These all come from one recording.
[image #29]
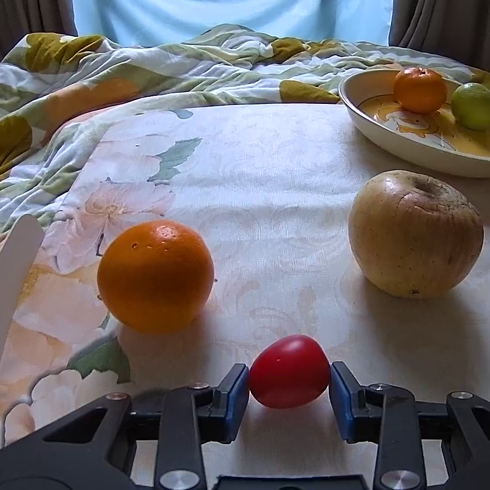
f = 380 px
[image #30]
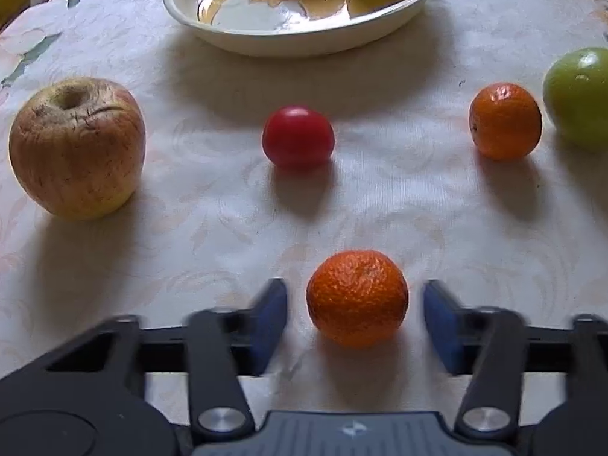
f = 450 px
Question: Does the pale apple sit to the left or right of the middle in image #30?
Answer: left

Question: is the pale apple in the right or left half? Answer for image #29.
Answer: right

